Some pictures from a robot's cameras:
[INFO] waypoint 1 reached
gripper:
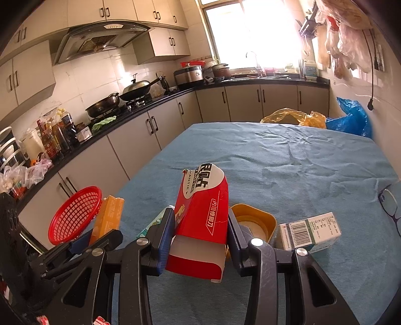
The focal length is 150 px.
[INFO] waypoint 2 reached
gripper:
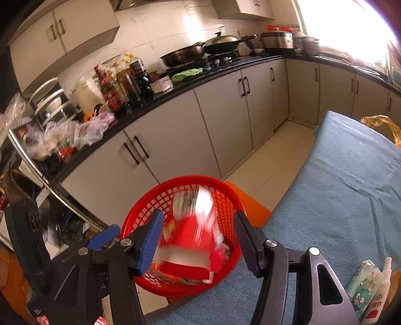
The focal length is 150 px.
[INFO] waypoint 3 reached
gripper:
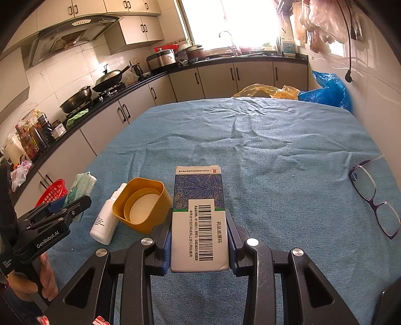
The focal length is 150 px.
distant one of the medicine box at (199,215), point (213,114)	point (213,114)
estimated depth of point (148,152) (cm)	29.7
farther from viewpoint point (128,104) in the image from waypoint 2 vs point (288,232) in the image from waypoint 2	point (128,104) in the image from waypoint 2
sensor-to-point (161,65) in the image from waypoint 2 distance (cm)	96.7
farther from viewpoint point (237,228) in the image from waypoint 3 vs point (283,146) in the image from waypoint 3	point (283,146) in the image from waypoint 3
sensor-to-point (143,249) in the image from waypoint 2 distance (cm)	7.1
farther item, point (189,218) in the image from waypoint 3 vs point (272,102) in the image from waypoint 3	point (272,102) in the image from waypoint 3
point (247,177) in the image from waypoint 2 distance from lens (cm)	114.1
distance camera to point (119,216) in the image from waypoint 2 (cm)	74.8
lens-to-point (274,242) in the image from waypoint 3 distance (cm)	12.8
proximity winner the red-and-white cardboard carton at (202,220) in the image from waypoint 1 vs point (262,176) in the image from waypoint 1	red-and-white cardboard carton at (202,220) in the image from waypoint 1
